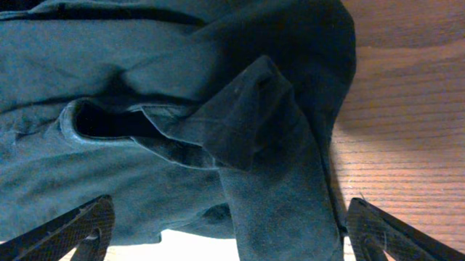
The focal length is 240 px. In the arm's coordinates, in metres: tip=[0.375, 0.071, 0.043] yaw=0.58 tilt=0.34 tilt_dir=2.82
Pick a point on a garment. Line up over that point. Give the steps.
Garment: at (171, 97)
Going straight down, the gripper lands at: (238, 197)
Gap right in the picture ≈ -0.049 m
Gap up in the picture ≈ 0.045 m
Picture right, in the arm's axes = (cos(yaw), sin(yaw)) = (cos(0.58), sin(0.58)) = (0.836, 0.548)
Picture up, in the arm's axes = (-sin(yaw), cos(yaw)) = (-0.548, 0.836)
Move = gap right * picture right + gap up * picture up = -0.049 * (0.836, 0.548) + 0.045 * (-0.548, 0.836) = (-0.066, 0.011) m
Target = tip + move = (0.375, 0.071) + (-0.066, 0.011) = (0.309, 0.082) m
Length of the move = sqrt((-0.066)^2 + 0.011^2) = 0.067 m
Lined up before moving (within 0.02 m)? 0.067 >= 0.02, so no
